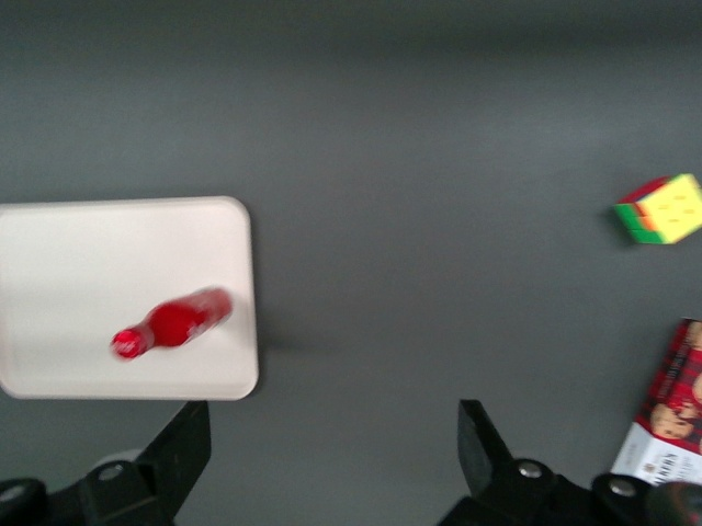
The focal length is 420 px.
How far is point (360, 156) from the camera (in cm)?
52.6
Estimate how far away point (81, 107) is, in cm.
55.0
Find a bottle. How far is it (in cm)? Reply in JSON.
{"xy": [179, 320], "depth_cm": 42.9}
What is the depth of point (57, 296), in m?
0.58
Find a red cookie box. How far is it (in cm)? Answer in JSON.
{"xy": [661, 449], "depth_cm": 49.5}
